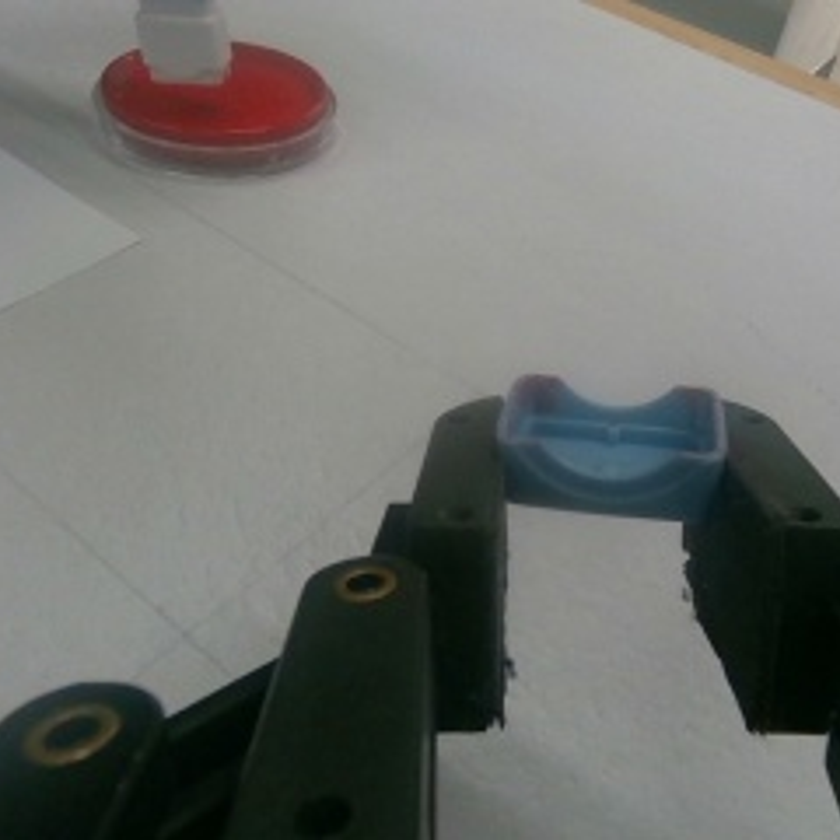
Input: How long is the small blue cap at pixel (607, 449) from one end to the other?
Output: ~1.0 inches
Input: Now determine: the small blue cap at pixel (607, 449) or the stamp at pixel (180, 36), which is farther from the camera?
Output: the stamp
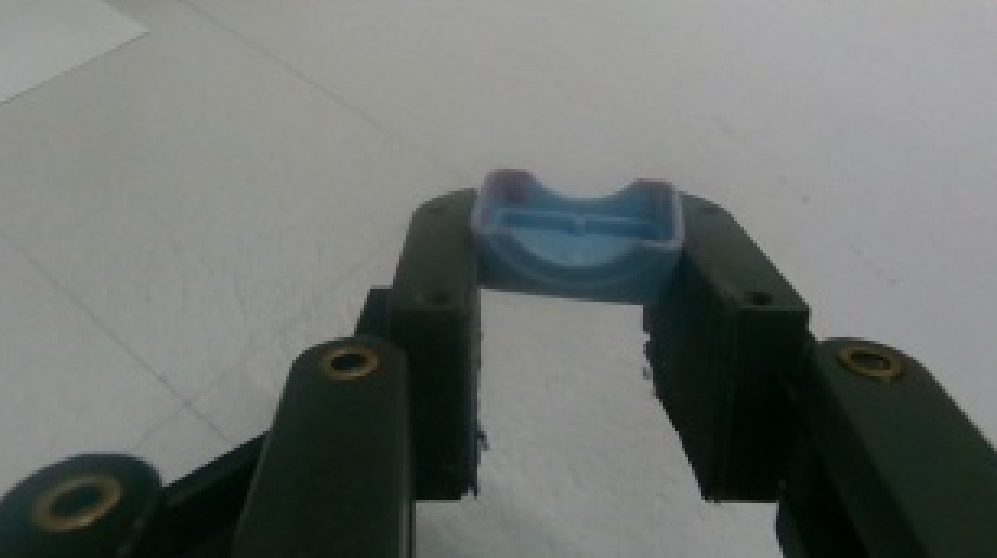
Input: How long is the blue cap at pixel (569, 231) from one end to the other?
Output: ~1.1 inches
